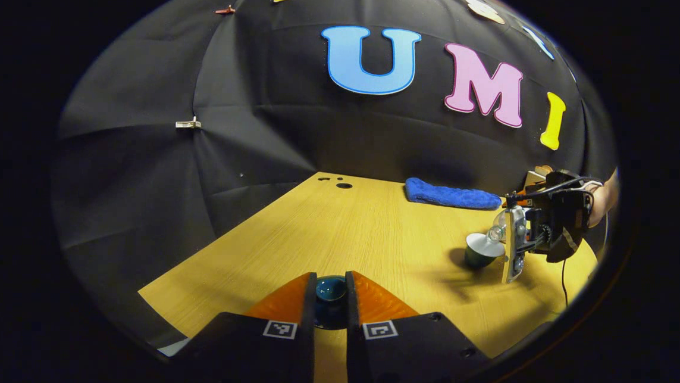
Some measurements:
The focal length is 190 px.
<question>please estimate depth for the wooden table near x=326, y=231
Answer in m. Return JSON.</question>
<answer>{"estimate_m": 0.388}</answer>
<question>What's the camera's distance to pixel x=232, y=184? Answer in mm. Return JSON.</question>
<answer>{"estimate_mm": 689}</answer>
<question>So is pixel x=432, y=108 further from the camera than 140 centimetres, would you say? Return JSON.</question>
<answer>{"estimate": false}</answer>
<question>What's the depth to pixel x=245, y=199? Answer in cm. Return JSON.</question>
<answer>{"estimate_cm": 75.3}</answer>
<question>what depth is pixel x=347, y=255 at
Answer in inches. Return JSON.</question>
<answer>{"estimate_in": 12.3}</answer>
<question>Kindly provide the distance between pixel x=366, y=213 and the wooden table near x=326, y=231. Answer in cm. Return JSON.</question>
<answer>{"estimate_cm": 14.4}</answer>
